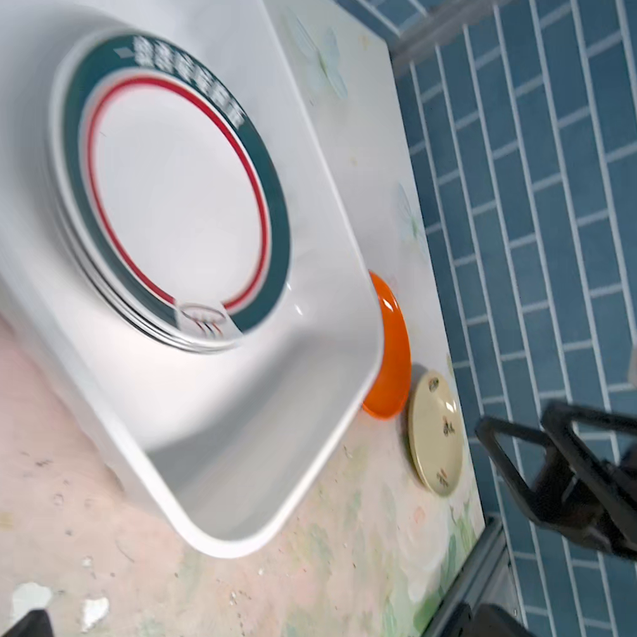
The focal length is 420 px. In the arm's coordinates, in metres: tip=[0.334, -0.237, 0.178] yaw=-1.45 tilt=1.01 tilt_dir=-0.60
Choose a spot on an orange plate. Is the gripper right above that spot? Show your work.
Orange plate: pixel (392, 385)
Where the gripper would land: (6, 551)
Offset right in the image ≈ 0.375 m
Offset up in the image ≈ 0.129 m
Image right, in the arm's axes = (cos(yaw), sin(yaw)) = (cos(-1.45), sin(-1.45)) = (0.121, -0.993)
Image up, in the arm's axes = (-sin(yaw), cos(yaw)) = (0.993, 0.121)
Move = offset right × image right + offset up × image up = 0.375 × (0.121, -0.993) + 0.129 × (0.993, 0.121) = (0.173, -0.357) m
Target = tip + move = (0.334, -0.237) + (0.173, -0.357) = (0.507, -0.594) m
Length of the move = √(0.173² + (-0.357)²) = 0.397 m
Lined up (within 0.02 m)? 0.397 ≥ 0.02, so no
